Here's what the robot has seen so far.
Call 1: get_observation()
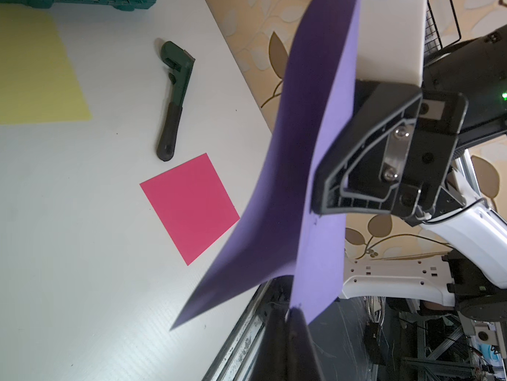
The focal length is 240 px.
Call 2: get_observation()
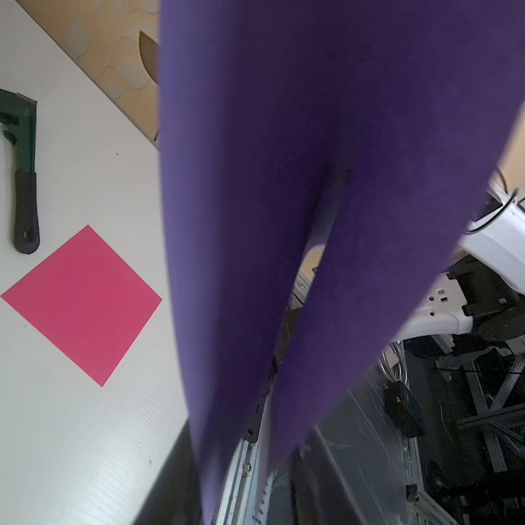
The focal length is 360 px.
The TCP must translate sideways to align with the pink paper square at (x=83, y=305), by 21 cm to the left.
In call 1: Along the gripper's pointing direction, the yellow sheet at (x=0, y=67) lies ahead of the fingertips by 25 cm.
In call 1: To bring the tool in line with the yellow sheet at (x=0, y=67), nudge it left.
